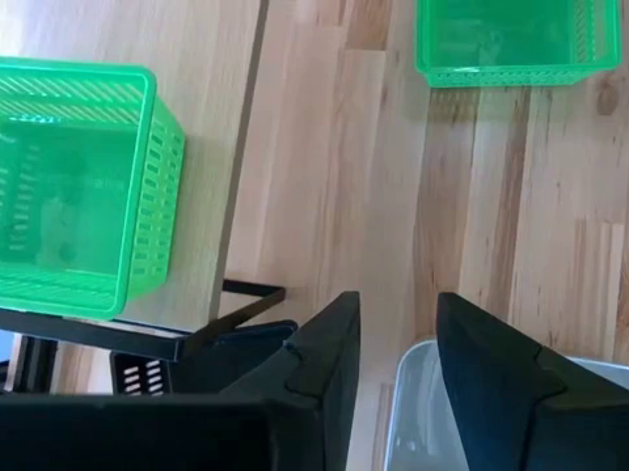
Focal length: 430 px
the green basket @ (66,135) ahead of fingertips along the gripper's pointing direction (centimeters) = 15.7
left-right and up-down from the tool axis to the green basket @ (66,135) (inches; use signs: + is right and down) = (-7.4, -1.1)
